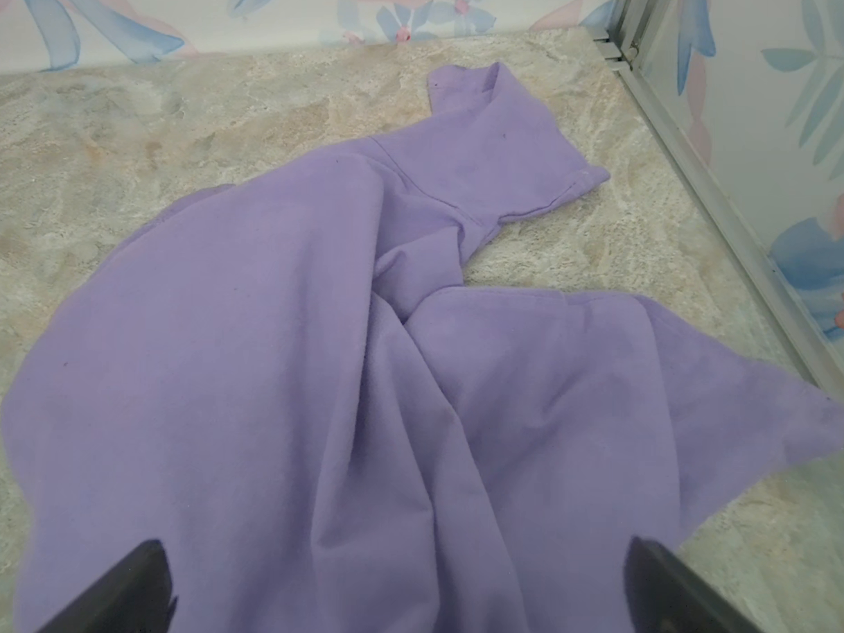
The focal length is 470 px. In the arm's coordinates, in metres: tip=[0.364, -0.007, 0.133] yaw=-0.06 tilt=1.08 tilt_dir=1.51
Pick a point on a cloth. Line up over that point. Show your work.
Cloth: at (380, 389)
Where the gripper would land: (396, 601)
Error right in the image ≈ -0.007 m
Error up in the image ≈ 0.075 m
Image right, in the arm's axes = (cos(yaw), sin(yaw)) = (cos(-0.06), sin(-0.06)) = (0.998, -0.060)
Image up, in the arm's axes = (-sin(yaw), cos(yaw)) = (0.060, 0.998)
Move = error right × image right + error up × image up = -0.007 × (0.998, -0.060) + 0.075 × (0.060, 0.998) = (-0.002, 0.075) m
Target = tip + move = (0.364, -0.007) + (-0.002, 0.075) = (0.362, 0.068) m
Distance to move = √((-0.002)² + 0.075²) = 0.075 m
Lined up to begin with (within 0.02 m)? 0.075 ≥ 0.02, so no
